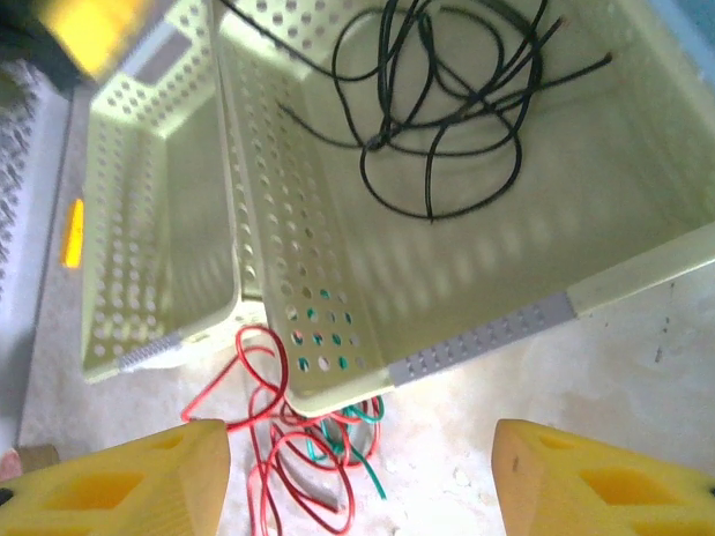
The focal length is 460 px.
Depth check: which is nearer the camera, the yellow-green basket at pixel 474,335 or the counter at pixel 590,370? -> The yellow-green basket.
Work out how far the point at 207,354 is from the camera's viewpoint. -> 15.9 inches.
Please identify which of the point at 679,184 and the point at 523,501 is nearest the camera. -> The point at 523,501.
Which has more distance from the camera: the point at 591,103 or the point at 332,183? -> The point at 332,183.
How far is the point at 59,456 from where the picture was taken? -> 21.8 inches.
